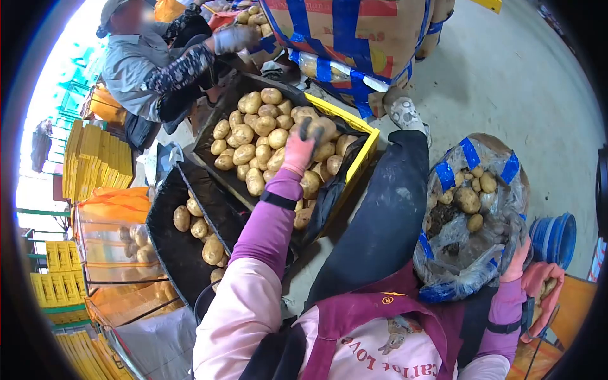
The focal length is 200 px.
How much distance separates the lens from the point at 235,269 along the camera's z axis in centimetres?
28.2

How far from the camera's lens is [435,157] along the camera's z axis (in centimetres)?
64.1

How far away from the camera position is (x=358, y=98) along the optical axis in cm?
59.0

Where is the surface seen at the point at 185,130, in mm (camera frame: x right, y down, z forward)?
(-802, -389, 983)

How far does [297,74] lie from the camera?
0.775 meters

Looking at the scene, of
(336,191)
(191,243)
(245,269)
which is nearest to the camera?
(245,269)

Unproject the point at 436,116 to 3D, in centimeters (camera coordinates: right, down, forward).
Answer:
(52.0, -32.4, 66.5)

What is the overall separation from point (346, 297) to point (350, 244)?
109 mm

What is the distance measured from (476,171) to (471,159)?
0.181 m

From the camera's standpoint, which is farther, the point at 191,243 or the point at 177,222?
the point at 191,243

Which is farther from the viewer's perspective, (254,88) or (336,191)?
(254,88)

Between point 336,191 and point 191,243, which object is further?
point 191,243

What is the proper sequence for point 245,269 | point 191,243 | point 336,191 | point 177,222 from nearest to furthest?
point 245,269, point 336,191, point 177,222, point 191,243

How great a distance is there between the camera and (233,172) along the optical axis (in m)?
0.713

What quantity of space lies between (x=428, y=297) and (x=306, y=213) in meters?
0.428

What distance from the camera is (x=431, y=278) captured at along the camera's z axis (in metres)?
0.393

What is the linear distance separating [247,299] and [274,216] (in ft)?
0.604

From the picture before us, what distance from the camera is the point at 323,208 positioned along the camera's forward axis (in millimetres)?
505

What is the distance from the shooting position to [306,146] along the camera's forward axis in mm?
441

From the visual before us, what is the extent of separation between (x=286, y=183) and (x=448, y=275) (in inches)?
18.51

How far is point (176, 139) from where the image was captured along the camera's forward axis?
99.0cm

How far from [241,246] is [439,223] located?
66.0 centimetres

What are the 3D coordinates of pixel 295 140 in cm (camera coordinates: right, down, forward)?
(-4.4, -12.2, 44.6)
